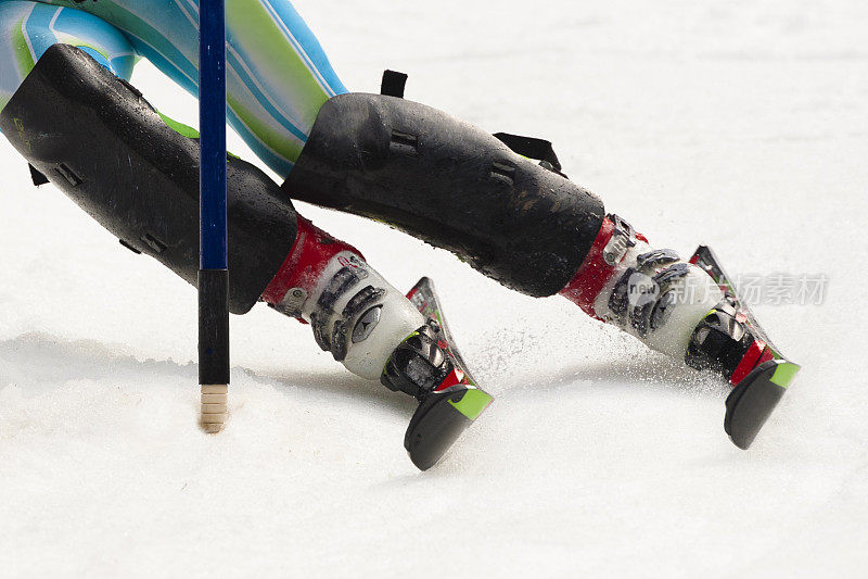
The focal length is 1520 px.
### What's the 3D distance the ski tip seen at [756, 400] to the spot at [266, 5] (meters)? Number only.
0.72

### Along the viewing direction, how far away is the spot at [307, 278] (meters)? Number only.
1.79

### distance camera the ski tip seen at [756, 400]
Give it in meters. Number only.
1.63

### Give me the range from the camera to the spot at [394, 334]. Give it in meters. Number only.
1.76

### What distance is there between the spot at [394, 334] and the spot at [307, 278] (meters)? Number only.
0.12

